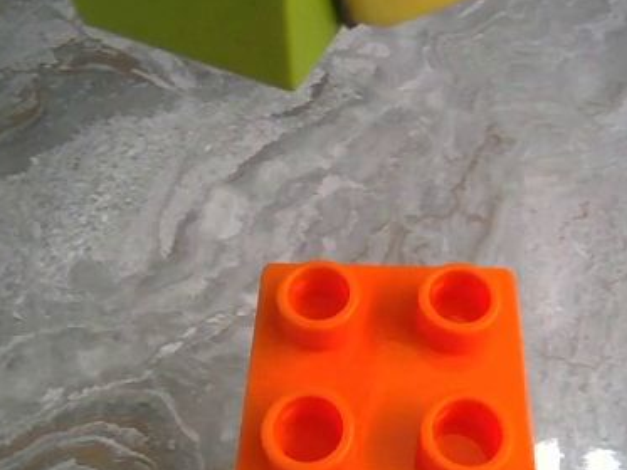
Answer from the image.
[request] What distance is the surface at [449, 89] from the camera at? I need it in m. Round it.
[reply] Looks like 0.30 m.
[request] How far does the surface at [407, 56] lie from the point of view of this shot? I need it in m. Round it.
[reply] It's 0.31 m away.
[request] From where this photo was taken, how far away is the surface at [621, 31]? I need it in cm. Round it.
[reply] Looks like 37 cm.
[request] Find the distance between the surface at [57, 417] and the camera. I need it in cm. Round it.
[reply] Roughly 18 cm.
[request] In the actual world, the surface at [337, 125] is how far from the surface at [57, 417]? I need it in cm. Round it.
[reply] 15 cm or so.
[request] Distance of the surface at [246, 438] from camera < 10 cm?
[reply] yes
